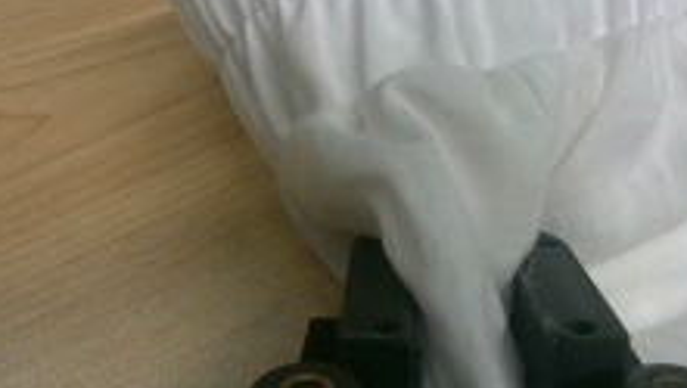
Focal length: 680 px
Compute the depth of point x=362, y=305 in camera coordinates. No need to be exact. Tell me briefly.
About 0.08 m.
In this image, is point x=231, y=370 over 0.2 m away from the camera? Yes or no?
No.
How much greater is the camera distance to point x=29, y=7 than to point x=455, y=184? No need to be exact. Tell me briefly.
Around 0.05 m deeper.
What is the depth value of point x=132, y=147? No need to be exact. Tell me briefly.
Estimated at 0.13 m.
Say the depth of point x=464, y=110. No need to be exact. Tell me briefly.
Close to 0.10 m.
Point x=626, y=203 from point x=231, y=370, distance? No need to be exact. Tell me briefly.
Close to 0.07 m.
